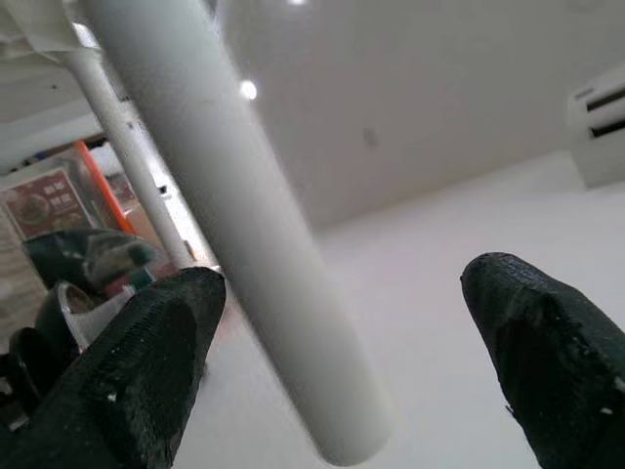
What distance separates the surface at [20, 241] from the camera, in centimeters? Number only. 99.1
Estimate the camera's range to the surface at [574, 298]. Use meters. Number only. 0.070
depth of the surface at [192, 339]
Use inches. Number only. 3.2
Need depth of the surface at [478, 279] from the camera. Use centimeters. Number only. 9.5
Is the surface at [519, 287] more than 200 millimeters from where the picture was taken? No.
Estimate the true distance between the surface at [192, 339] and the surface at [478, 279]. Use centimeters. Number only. 6.7
